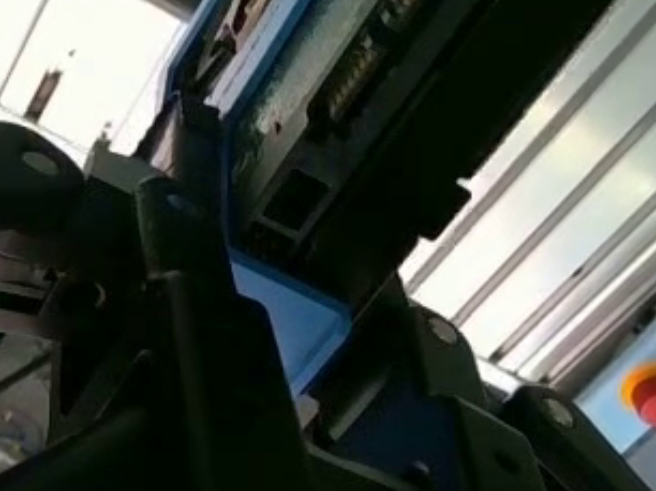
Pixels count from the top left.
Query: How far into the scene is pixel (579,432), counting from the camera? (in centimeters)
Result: Depth: 12.2 cm.
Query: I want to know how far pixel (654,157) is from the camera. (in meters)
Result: Its depth is about 0.487 m.
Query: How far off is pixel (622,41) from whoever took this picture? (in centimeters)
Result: Estimated at 44.8 cm.
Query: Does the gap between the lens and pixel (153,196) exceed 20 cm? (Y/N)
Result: N
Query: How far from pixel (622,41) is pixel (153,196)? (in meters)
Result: I get 0.388 m.
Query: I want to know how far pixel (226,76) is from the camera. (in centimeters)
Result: 16.9 cm.
